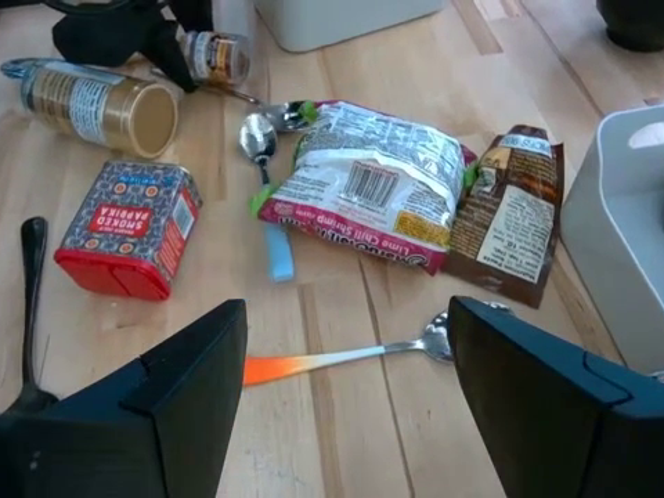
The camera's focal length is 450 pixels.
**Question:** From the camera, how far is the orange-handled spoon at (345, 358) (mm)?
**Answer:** It's roughly 272 millimeters from the lens.

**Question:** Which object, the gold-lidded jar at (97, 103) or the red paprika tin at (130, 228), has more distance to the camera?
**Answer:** The gold-lidded jar is more distant.

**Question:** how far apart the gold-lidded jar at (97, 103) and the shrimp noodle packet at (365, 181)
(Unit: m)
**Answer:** 0.212 meters or so.

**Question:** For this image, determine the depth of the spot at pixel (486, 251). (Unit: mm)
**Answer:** Around 307 millimeters.

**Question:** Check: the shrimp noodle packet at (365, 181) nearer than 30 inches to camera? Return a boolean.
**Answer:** True

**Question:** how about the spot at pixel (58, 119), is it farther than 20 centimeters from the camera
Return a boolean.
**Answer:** True

